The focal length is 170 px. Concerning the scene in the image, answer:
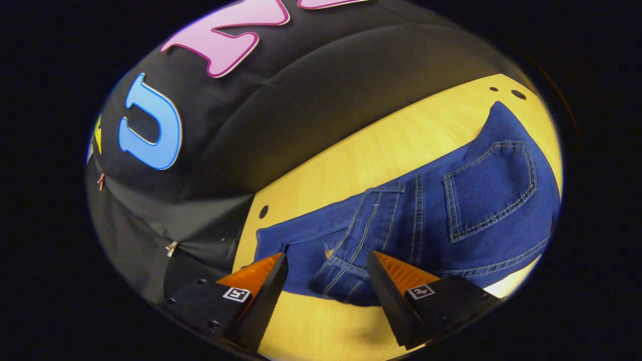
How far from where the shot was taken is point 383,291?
78 mm

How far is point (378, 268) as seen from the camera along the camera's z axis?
0.357 feet

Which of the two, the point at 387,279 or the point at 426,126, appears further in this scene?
the point at 426,126

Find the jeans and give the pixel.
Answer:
(381,225)

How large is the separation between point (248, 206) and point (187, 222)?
322 millimetres

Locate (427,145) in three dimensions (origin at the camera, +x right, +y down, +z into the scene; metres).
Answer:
(0.205, -0.085, 0.256)

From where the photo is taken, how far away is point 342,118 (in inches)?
13.13

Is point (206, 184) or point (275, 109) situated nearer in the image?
point (275, 109)

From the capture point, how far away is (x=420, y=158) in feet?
0.834

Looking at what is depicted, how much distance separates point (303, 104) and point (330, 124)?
0.087 m

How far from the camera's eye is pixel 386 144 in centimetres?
32.1

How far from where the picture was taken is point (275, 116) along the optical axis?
0.992ft

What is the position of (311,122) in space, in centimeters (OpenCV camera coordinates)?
(-2.3, -15.8, 33.4)

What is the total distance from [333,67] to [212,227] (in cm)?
81.1

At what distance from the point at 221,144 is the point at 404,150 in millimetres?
425

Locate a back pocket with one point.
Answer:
(489,187)

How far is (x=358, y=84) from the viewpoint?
25.0cm

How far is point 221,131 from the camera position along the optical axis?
0.304 metres

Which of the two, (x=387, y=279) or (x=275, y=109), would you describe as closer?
(x=387, y=279)
